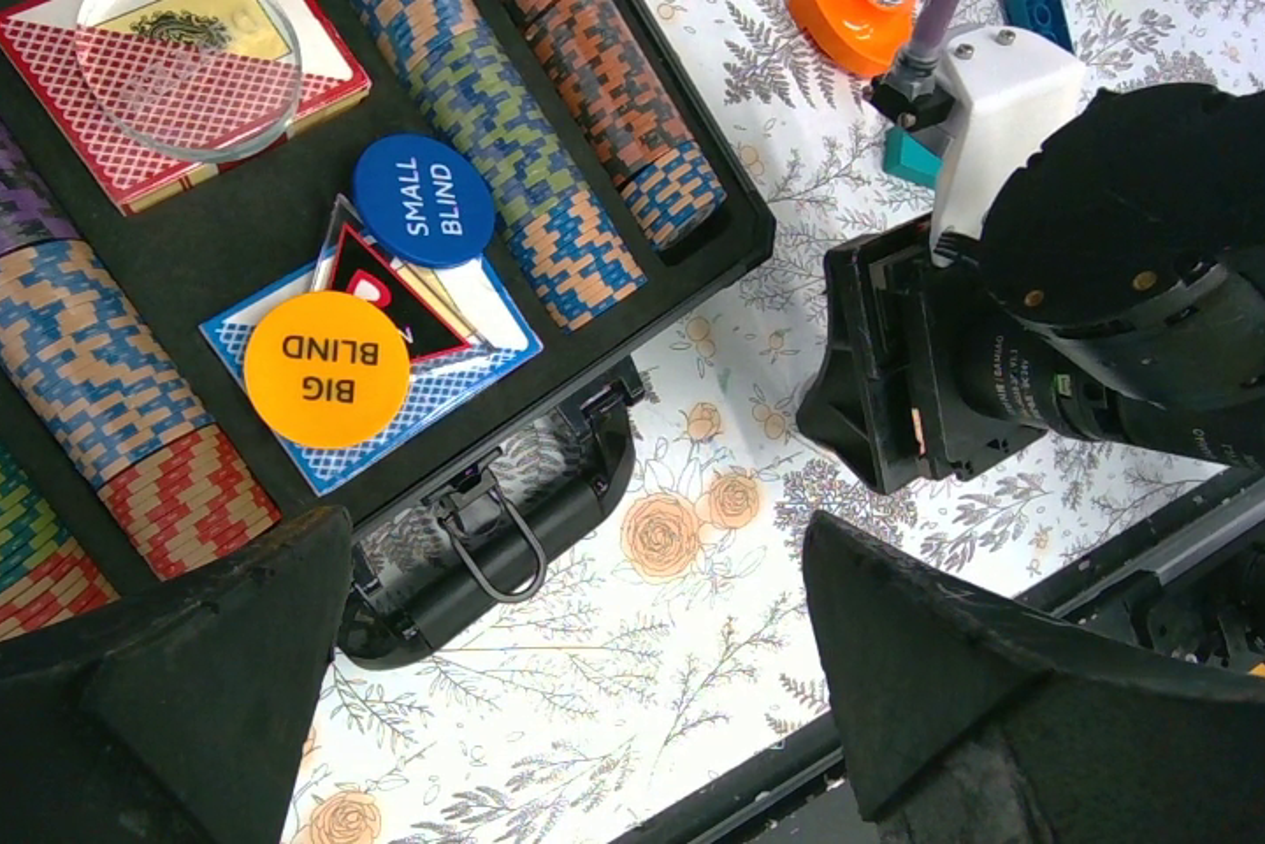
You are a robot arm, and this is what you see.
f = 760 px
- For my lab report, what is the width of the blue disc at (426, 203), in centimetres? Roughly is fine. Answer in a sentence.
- A grasp on the blue disc at (426, 203) requires a jaw opening of about 5 cm.
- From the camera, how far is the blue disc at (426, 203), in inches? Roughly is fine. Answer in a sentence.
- The depth of the blue disc at (426, 203) is 10 in.
